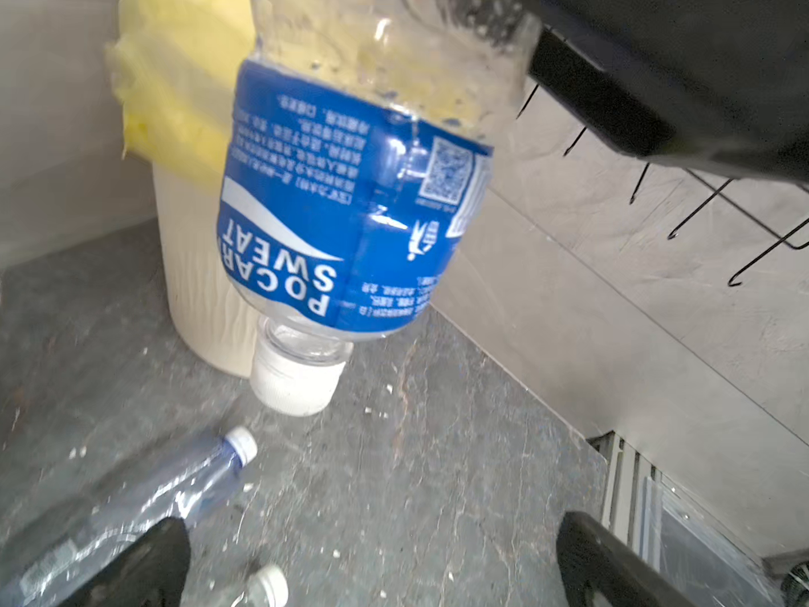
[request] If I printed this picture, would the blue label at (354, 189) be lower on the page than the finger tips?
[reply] nope
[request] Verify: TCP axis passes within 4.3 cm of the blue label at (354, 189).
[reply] nope
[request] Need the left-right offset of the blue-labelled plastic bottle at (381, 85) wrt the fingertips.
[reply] right by 0.2 cm
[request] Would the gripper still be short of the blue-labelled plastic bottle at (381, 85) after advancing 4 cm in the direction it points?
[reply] nope
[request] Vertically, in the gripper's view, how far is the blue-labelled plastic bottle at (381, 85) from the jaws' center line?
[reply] up by 9.2 cm
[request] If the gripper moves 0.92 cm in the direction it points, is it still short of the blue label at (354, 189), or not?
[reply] yep
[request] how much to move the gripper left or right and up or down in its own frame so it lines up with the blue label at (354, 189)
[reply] left by 0.3 cm, up by 7.5 cm
